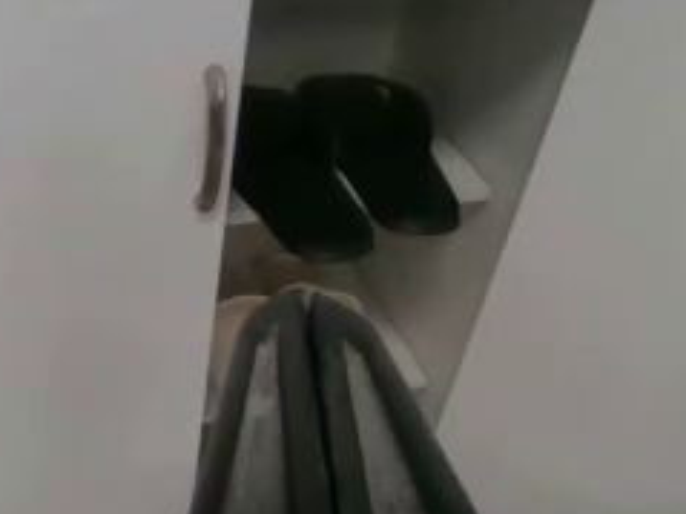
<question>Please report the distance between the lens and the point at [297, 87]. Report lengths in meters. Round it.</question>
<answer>Around 0.82 meters</answer>
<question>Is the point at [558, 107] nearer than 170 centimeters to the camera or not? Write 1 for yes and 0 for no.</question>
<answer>1</answer>
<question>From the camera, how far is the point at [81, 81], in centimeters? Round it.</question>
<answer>Around 49 centimeters</answer>
